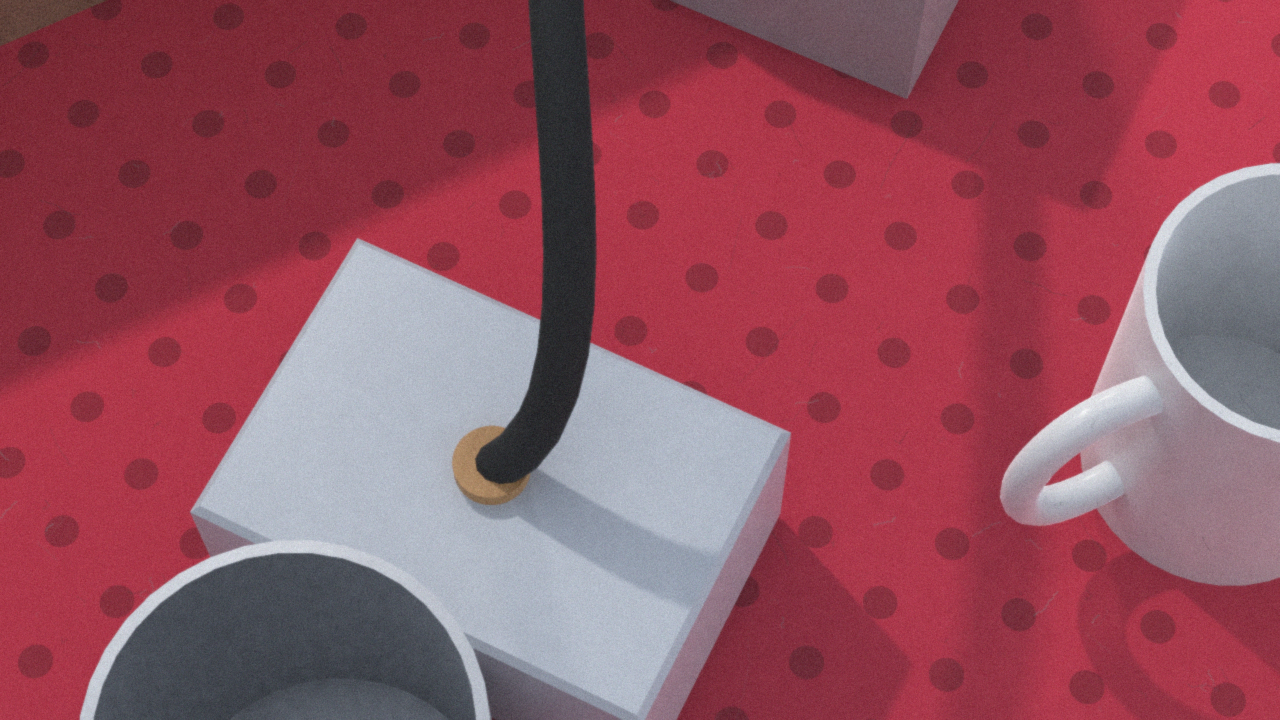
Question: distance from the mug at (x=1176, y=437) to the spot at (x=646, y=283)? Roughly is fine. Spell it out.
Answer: seventeen centimetres

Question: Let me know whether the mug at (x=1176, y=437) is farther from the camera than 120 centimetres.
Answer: nope

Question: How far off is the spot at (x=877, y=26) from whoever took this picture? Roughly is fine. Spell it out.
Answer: seventy centimetres

